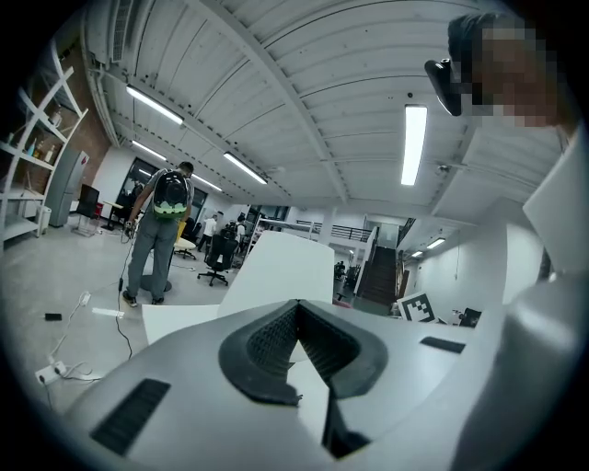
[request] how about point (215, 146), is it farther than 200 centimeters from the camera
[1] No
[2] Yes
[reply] 2
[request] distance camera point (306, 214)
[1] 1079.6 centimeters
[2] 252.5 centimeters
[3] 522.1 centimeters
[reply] 3
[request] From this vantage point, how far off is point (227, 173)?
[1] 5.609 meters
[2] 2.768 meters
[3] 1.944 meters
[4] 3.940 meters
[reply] 4
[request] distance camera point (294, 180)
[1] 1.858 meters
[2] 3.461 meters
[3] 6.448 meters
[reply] 2
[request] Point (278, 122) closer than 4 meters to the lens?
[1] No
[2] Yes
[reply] 2
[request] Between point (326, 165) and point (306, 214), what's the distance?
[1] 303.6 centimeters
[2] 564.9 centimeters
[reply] 1
